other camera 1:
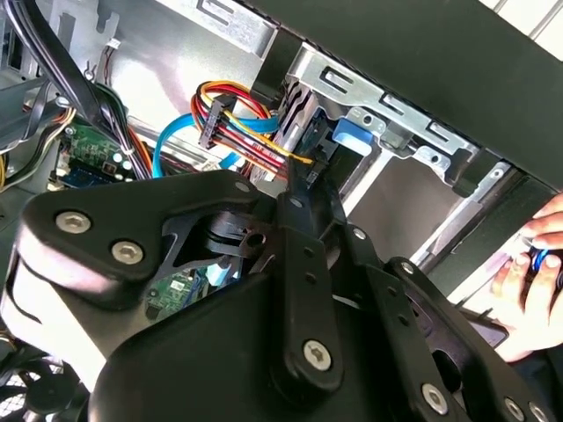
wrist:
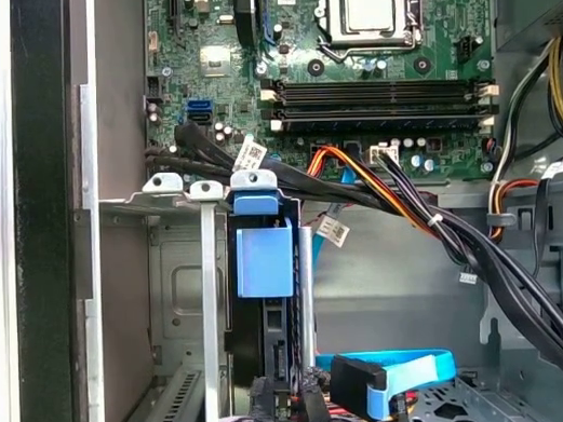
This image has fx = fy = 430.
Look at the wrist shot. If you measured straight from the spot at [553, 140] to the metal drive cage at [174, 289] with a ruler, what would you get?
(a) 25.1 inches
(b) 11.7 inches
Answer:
b
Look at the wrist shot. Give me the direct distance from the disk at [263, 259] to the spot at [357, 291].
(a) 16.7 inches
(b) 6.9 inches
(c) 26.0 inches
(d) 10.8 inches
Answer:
b
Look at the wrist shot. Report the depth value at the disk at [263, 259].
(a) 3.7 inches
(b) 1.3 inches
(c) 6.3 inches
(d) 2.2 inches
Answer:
c
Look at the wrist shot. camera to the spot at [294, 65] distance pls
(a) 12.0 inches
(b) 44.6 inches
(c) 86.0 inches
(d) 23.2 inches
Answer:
a
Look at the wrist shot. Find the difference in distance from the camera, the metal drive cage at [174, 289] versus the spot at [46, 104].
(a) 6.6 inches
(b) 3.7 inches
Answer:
a
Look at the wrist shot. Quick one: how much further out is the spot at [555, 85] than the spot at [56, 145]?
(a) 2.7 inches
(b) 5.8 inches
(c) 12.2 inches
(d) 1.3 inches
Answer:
b
